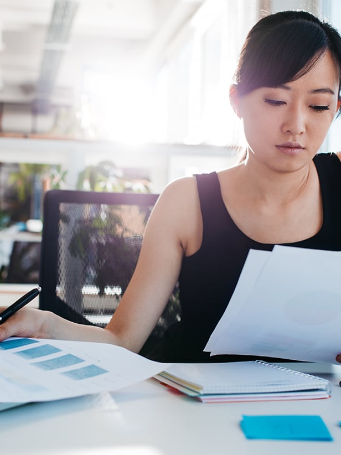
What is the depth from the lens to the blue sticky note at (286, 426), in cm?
54.2
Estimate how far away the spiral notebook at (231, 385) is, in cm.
68.5
